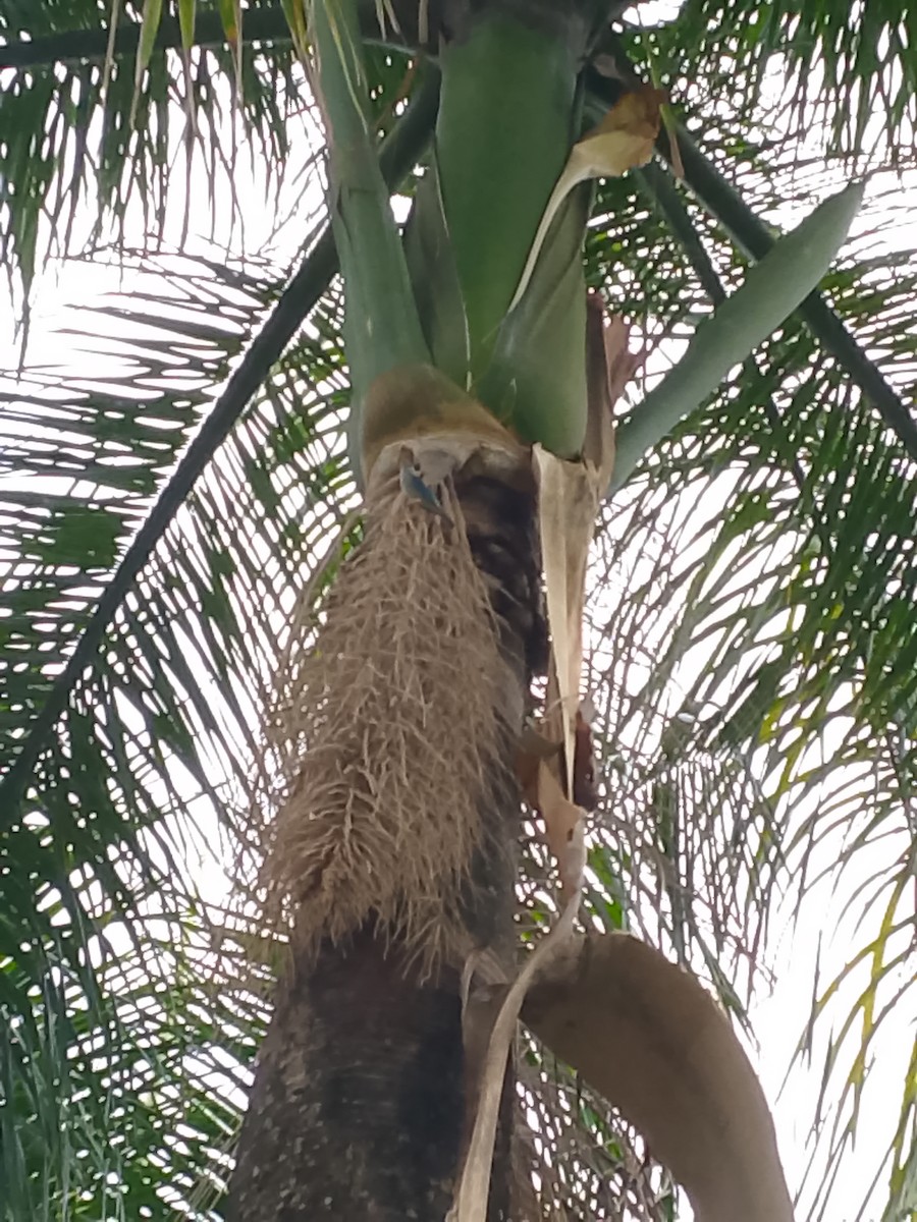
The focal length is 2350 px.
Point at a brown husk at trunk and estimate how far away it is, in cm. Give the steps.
Location: (387, 738)
Edges: (359, 929), (417, 503)
Apparent size = √((417 - 359)² + (929 - 503)²) = 430 px
Real size ≈ 65.0 cm
Distance from the camera = focal length · real size / apparent size = 2350 · 65.0 / 430 = 355.2 cm
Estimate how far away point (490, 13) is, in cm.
454.5
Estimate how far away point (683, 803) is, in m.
5.075
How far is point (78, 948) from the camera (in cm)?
503.7
